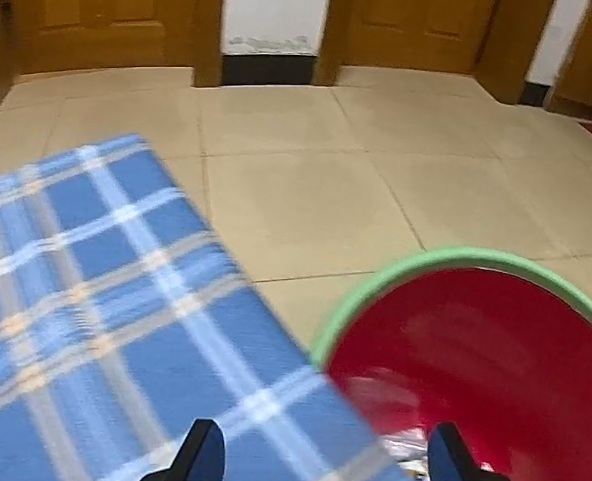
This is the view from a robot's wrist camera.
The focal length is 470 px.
**Question:** The spot at (145, 417) is how far from the camera?
**Answer:** 18.4 cm

**Question:** The blue checked tablecloth located at (33, 341) is how far from the camera?
**Answer:** 20.5 cm

**Question:** The spot at (506, 277) is how far from the camera?
**Answer:** 30.4 cm

**Question:** The spot at (152, 70) is how far from the camera?
**Answer:** 175.3 cm

**Question:** The spot at (208, 6) is how far from the camera?
**Answer:** 146.8 cm

**Question:** The spot at (155, 200) is how far from the camera?
**Answer:** 28.9 cm

